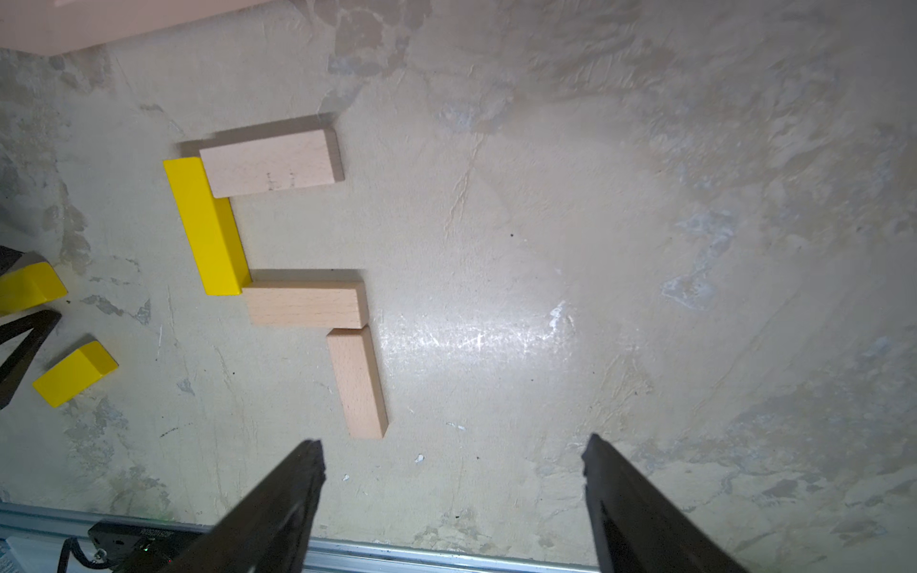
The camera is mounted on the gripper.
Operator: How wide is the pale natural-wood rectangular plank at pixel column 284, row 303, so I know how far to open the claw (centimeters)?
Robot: My estimate is 3.2 cm.
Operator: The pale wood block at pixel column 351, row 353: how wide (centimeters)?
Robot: The pale wood block at pixel column 351, row 353: about 3.4 cm.
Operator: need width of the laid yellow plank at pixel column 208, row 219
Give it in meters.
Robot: Approximately 0.035 m.
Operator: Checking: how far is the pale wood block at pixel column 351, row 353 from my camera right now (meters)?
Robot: 0.241 m or so.
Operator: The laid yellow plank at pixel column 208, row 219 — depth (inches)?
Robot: It's about 8.8 in away.
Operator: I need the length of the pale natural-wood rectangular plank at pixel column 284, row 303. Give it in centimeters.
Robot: Estimated 9.3 cm.
